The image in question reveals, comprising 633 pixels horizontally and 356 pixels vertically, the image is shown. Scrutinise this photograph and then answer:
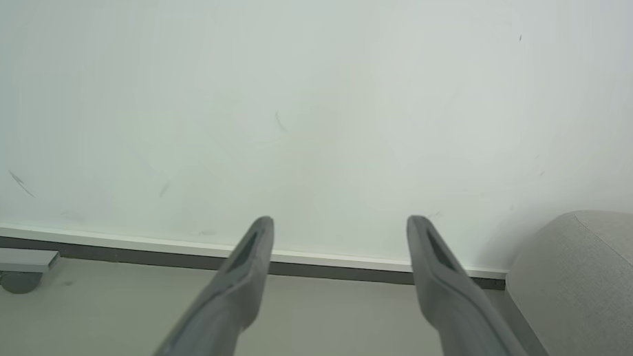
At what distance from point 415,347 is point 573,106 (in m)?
0.596

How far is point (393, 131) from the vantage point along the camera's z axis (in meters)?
0.662

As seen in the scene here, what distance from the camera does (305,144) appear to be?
659 millimetres

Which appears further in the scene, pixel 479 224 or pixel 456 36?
pixel 479 224

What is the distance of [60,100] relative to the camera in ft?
1.964

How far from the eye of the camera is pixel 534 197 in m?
0.744

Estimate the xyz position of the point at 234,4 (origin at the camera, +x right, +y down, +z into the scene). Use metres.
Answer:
(-0.127, -0.272, 0.562)

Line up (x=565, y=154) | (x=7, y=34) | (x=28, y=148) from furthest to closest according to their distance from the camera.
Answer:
(x=565, y=154)
(x=28, y=148)
(x=7, y=34)

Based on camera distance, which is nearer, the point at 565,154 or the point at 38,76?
the point at 38,76

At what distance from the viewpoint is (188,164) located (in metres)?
0.660

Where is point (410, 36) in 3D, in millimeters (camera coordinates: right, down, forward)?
(163, -244, 595)

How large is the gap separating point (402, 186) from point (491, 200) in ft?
0.727

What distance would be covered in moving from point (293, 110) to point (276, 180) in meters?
0.142

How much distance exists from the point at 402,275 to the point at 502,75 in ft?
1.606

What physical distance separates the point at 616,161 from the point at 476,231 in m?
0.353

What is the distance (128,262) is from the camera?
73.0cm

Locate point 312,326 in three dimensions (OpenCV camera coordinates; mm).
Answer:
(-10, 308, 665)

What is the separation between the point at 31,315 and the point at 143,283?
19.0 centimetres

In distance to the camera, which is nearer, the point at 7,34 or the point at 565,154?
the point at 7,34

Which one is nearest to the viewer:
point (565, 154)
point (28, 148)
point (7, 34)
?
point (7, 34)

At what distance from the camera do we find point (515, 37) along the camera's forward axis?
606mm

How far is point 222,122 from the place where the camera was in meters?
0.633

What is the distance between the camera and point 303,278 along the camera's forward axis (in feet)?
2.570
